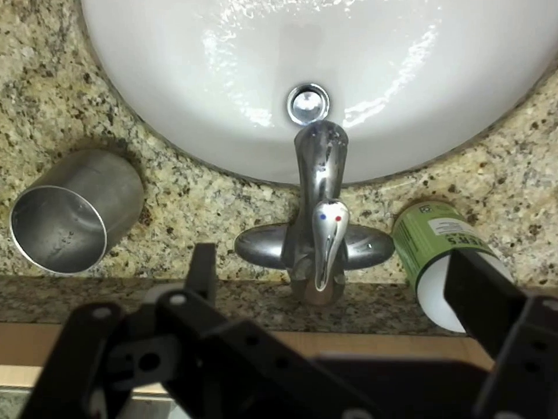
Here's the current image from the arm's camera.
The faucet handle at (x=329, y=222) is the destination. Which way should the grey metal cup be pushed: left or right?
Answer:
right
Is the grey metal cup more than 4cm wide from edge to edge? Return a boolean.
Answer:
true
